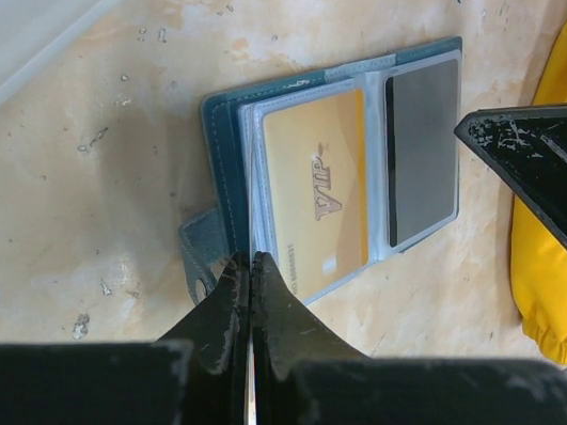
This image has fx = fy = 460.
Camera distance of the spot at pixel column 522, row 268? [centimetres] -> 34 cm
Camera distance of the spot at pixel column 510, row 173? [centimetres] -> 21 cm
Camera distance of the spot at pixel column 147, row 245? [centimetres] -> 16 cm
Camera distance of the spot at pixel column 411, row 92? [centimetres] -> 22 cm
Camera distance of the spot at pixel column 286, row 66? [centimetres] -> 18 cm
Camera distance of the spot at pixel column 397, row 20? [centimetres] -> 22 cm
The spot at pixel column 152, row 302 — depth? [centimetres] -> 17 cm
Find the real distance, not the image one, between the spot at pixel column 397, row 20 and the spot at pixel column 411, row 92. [centimetres] -> 3 cm
